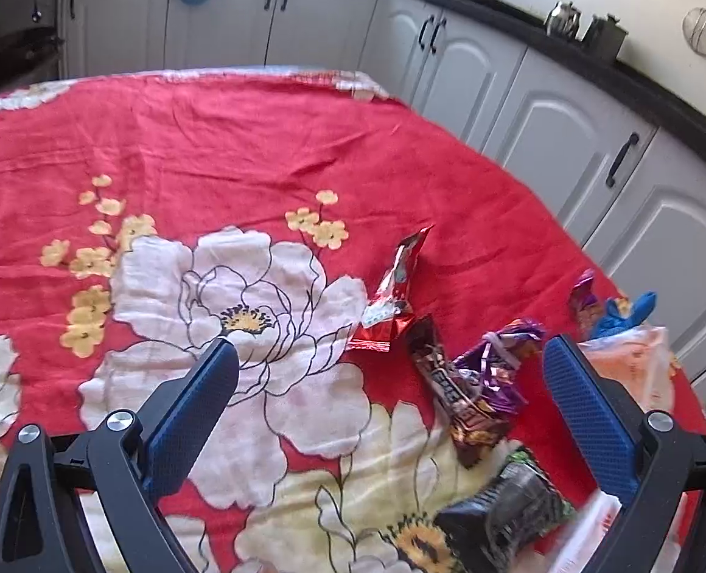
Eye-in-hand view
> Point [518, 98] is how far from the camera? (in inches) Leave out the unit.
30.1
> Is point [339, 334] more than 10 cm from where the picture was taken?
yes
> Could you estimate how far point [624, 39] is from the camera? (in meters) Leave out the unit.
0.814
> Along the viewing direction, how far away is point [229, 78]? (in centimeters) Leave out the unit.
40.5
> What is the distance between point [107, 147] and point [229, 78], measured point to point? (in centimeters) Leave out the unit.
21.3
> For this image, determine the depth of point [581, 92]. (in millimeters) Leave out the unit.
604
